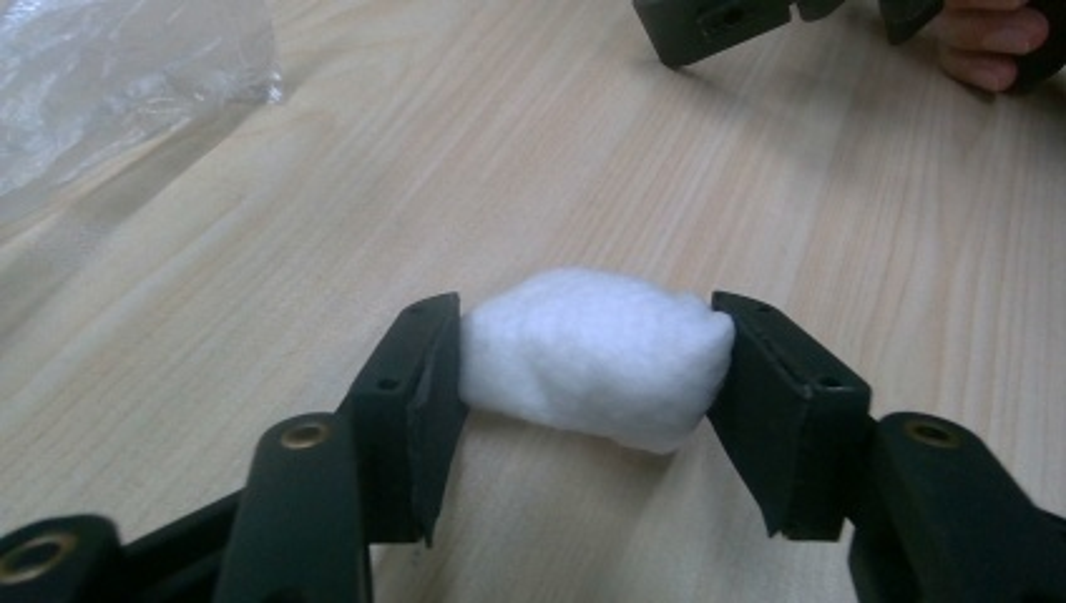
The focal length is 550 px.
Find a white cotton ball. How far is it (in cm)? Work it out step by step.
Pixel: (592, 355)
Endpoints: (462, 319), (721, 385)
Apparent span = sqrt((721 - 462)^2 + (385 - 319)^2) = 267 px
Actual span ≈ 4.2 cm
Distance = focal length * actual span / apparent span = 550 * 4.2 / 267 = 8.7 cm
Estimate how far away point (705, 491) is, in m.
0.108
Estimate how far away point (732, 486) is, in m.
0.109
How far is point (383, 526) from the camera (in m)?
0.069
